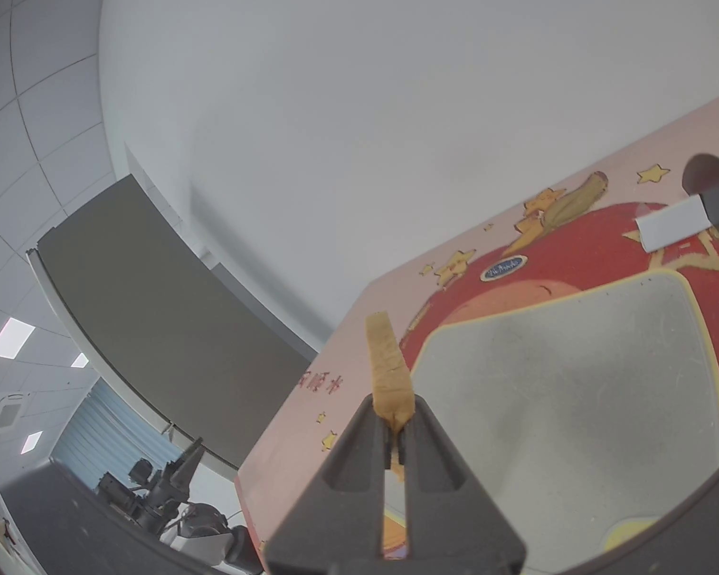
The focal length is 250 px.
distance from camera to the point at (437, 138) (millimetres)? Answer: 308 mm.
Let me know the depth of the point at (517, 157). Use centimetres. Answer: 26.7 cm.
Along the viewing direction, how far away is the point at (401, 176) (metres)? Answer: 0.379 m.
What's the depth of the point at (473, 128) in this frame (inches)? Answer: 10.8 in.
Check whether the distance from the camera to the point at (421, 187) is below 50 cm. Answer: Yes.
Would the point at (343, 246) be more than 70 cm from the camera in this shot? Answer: No.
